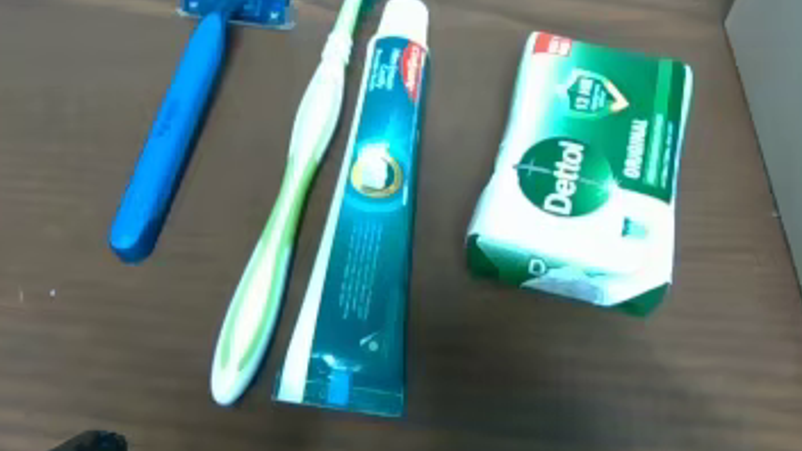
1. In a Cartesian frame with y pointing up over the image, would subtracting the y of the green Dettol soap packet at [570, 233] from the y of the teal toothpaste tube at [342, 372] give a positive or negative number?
negative
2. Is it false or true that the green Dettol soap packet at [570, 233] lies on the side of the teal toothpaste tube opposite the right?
false
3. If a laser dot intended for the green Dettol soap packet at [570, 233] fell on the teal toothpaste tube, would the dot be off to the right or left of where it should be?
left
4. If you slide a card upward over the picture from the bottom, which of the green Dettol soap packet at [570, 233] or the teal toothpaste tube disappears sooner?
the teal toothpaste tube
